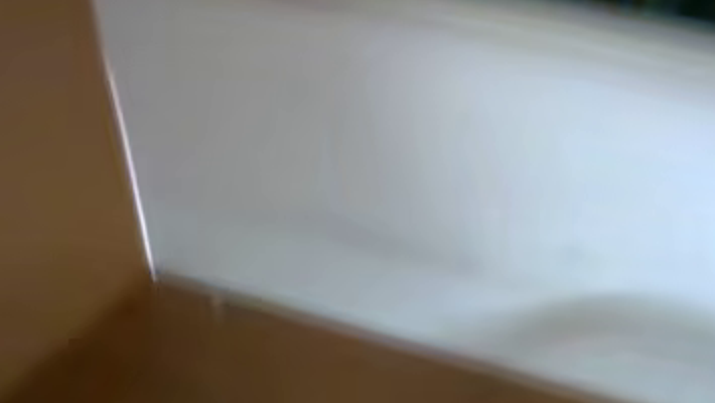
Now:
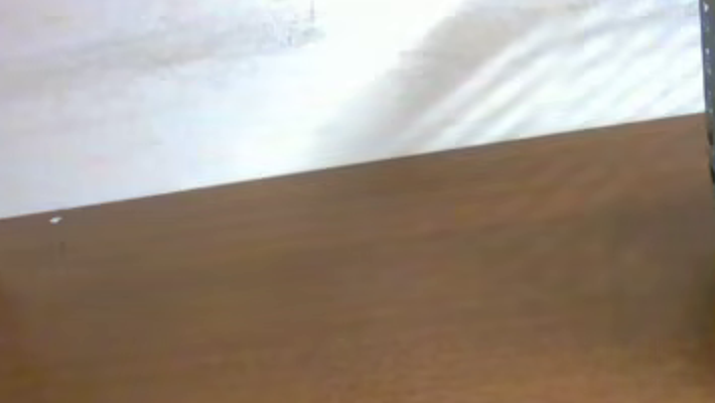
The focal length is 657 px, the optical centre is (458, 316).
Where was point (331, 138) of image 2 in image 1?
[447, 328]
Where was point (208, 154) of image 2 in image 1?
[350, 298]
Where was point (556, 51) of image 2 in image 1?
[640, 350]
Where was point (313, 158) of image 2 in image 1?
[427, 333]
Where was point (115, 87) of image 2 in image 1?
[303, 233]
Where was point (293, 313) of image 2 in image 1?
out of view
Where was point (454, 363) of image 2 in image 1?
out of view
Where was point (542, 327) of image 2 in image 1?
out of view
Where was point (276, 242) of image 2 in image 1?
out of view
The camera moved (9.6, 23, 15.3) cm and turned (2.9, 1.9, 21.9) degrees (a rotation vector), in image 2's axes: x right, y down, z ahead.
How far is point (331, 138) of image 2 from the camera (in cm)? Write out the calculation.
In image 1: (447, 328)
Lens distortion: small
Corrected for the turn = (447, 328) rotated by (-2.9, -1.9, -21.9) degrees = (437, 368)
Parallax in y = 368 - 138 = 230 px
Pixels from centre = 368 - 316 = 52 px
Depth = (focal length × move down - pixels from centre × move ahead) / parallax = (657 × 23 - 52 × 15.3) / 230 = (15111 - 795.6) / 230 = 14315.4 / 230 = 62.2 cm
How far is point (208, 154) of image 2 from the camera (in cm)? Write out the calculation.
In image 1: (350, 298)
Lens distortion: small
Corrected for the turn = (350, 298) rotated by (-2.9, -1.9, -21.9) degrees = (335, 376)
Parallax in y = 376 - 154 = 222 px
Pixels from centre = 376 - 316 = 60 px
Depth = (focal length × move down - pixels from centre × move ahead) / parallax = (657 × 23 - 60 × 15.3) / 222 = (15111 - 918) / 222 = 14193 / 222 = 63.9 cm
